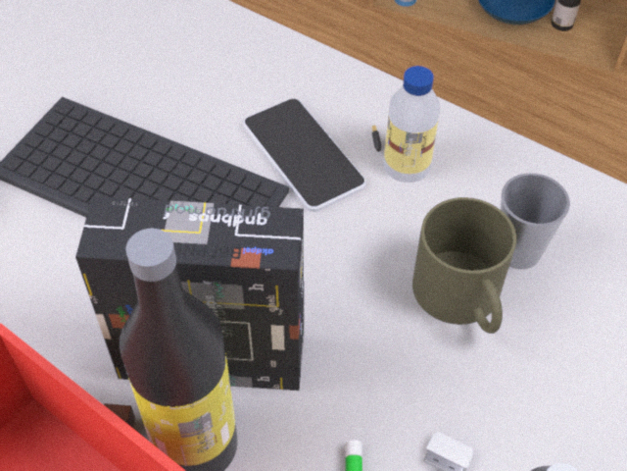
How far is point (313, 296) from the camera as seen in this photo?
36.11 inches

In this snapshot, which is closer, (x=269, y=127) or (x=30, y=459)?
(x=30, y=459)

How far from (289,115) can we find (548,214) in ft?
1.051

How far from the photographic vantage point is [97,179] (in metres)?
0.986

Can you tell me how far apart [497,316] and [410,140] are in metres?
0.222

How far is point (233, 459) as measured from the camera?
0.813 metres

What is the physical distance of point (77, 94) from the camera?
1.086 m

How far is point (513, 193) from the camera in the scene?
91.4cm

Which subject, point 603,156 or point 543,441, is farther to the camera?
point 603,156

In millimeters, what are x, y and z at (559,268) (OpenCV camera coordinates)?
(255, 34, 940)

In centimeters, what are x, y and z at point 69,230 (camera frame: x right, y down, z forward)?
(-25.9, -0.6, 96.6)

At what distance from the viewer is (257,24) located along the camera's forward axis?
116.4 cm

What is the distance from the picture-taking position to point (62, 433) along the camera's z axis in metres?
0.824

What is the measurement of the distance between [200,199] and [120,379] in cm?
21.5

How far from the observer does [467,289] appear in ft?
2.784

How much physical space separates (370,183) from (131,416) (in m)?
0.366
